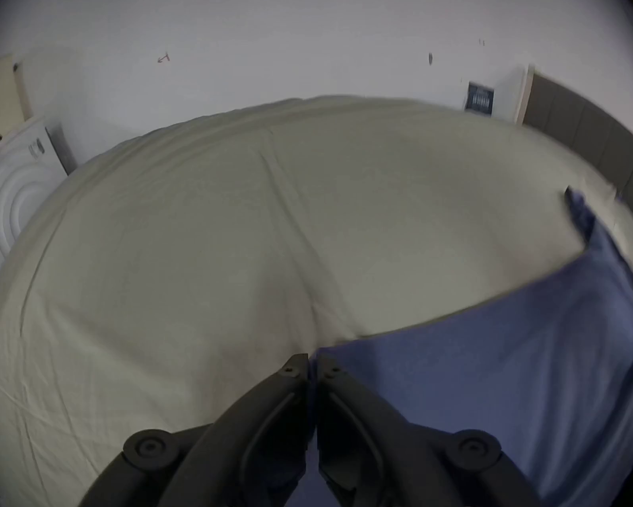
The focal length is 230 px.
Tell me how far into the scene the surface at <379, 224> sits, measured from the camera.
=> About 22.8 centimeters
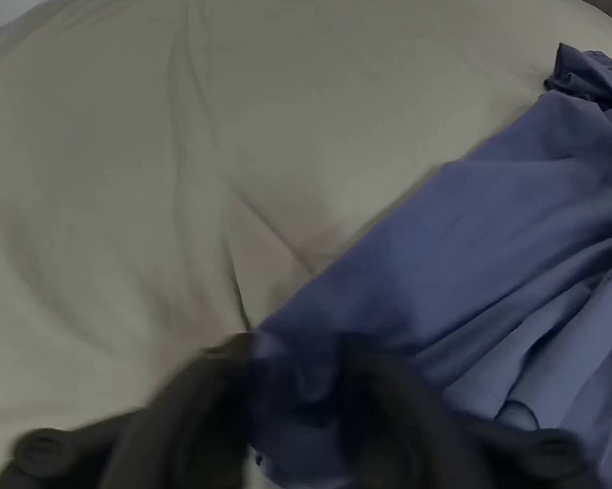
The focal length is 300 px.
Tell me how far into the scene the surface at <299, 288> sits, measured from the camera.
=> About 11.5 centimeters
